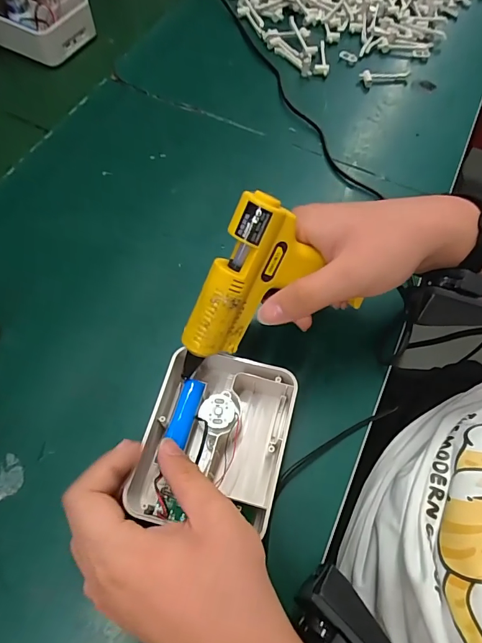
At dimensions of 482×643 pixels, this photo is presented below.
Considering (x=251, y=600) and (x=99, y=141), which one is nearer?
(x=251, y=600)

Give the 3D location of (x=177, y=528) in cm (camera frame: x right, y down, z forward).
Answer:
(-3.6, 11.9, 21.8)

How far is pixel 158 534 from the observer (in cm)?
21.1

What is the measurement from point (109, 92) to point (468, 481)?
57.6 centimetres

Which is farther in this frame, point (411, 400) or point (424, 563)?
point (411, 400)

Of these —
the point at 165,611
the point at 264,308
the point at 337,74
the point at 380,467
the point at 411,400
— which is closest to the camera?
the point at 165,611

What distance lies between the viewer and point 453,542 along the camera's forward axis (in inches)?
11.48

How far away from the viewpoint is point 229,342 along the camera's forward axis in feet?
0.963

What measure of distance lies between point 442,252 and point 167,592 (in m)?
0.272

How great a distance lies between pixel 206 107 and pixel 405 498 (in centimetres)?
49.1

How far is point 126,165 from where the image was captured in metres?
0.458

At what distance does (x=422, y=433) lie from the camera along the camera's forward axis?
405 millimetres

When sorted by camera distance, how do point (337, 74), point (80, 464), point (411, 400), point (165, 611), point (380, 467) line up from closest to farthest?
point (165, 611) < point (80, 464) < point (380, 467) < point (411, 400) < point (337, 74)

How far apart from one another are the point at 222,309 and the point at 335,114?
36.0cm

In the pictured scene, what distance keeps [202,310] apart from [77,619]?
227 millimetres

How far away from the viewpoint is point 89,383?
1.105 feet

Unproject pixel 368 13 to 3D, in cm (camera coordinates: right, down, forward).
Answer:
(18.0, -42.6, 58.8)

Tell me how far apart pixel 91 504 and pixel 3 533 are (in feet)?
0.406

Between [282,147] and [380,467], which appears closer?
[380,467]

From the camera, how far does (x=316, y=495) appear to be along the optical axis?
304 mm

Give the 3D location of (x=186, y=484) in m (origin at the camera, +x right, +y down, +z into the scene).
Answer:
(-0.035, 0.103, 0.243)

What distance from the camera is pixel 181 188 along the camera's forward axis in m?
0.441

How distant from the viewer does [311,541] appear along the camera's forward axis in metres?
0.285
